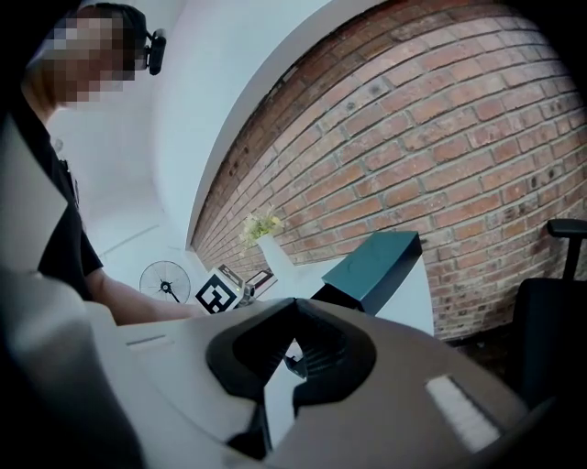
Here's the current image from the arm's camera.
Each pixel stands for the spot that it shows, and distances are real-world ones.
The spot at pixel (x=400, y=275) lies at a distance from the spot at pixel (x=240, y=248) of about 1028 mm.
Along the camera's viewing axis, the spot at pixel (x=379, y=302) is 241 mm out.
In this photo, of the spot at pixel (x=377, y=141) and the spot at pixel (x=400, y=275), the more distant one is the spot at pixel (x=377, y=141).
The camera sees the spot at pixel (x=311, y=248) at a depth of 626 mm.
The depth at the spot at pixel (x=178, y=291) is 1707 mm.
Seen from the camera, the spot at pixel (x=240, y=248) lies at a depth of 1042 mm.
